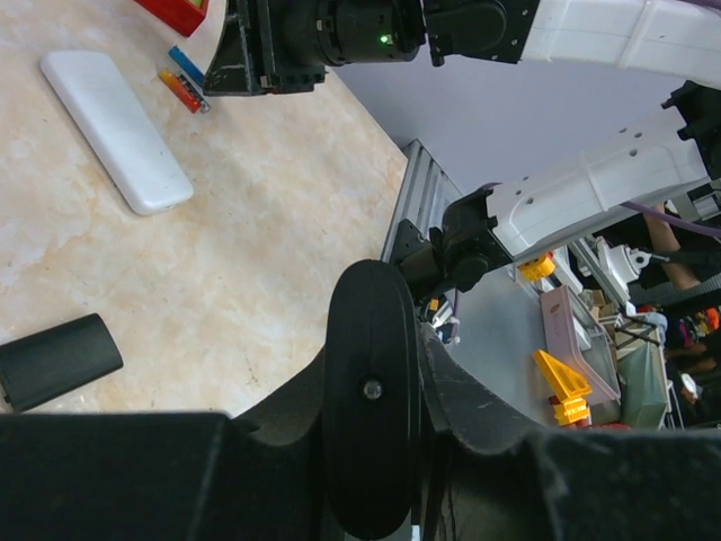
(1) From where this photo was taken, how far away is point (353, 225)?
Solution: Approximately 589 mm.
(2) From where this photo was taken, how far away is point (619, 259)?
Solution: Approximately 1419 mm.
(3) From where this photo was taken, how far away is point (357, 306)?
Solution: Approximately 75 mm.
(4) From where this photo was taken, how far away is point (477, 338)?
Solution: Approximately 706 mm.
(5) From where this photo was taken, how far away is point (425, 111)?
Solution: Approximately 789 mm.
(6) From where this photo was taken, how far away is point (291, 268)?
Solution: Approximately 482 mm.
